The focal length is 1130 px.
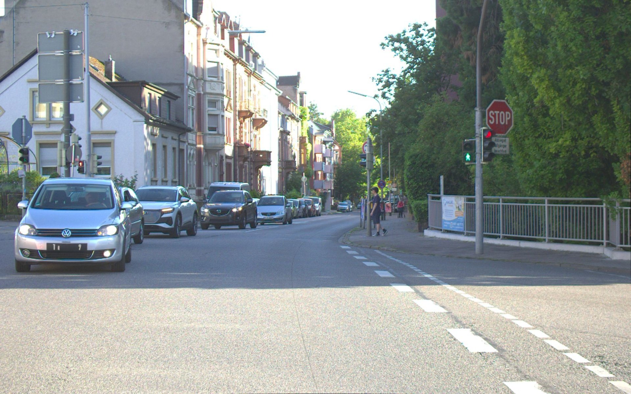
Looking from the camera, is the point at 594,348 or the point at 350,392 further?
the point at 594,348

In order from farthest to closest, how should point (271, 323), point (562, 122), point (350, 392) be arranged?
1. point (562, 122)
2. point (271, 323)
3. point (350, 392)

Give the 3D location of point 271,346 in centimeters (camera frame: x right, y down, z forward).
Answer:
(-37, 137, 1009)

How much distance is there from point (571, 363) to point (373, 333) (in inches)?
88.7

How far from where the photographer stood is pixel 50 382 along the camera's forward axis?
8.43 m

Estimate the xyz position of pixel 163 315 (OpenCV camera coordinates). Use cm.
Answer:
(-164, 132, 1225)

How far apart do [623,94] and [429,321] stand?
1451 cm

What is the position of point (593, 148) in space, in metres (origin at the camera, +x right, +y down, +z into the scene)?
(6.76, -1.08, 27.22)

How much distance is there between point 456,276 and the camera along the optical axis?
1910 cm

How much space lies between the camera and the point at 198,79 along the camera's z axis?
75537 mm

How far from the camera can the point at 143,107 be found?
6283 cm

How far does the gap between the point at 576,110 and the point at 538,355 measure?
692 inches

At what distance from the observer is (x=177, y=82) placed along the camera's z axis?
74355 mm

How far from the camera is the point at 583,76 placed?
25.4 m

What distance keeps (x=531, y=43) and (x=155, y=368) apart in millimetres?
18466

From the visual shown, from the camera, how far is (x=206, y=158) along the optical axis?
7804 cm

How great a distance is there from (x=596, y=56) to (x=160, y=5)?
53618mm

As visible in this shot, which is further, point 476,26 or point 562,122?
point 476,26

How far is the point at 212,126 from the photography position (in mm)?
79578

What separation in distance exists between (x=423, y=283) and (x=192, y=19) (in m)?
59.3

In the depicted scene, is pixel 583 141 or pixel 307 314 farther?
pixel 583 141

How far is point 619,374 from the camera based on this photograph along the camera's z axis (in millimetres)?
8837

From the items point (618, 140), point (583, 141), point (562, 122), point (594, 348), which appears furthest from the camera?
point (583, 141)
